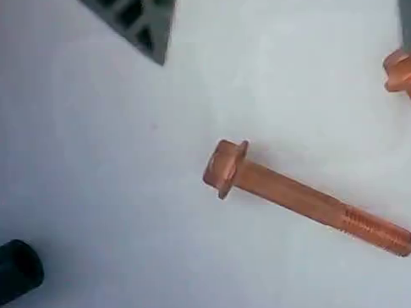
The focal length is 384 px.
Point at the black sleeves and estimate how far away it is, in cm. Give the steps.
Pixel: (14, 271)
Edges: (20, 240), (20, 296)
Span in pixels = 296 - 240 = 56 px
Actual span ≈ 3.4 cm
Depth = focal length · actual span / span in pixels = 384 · 3.4 / 56 = 23.3 cm
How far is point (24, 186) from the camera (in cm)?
26.3
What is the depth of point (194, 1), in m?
0.28
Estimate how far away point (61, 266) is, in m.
0.26
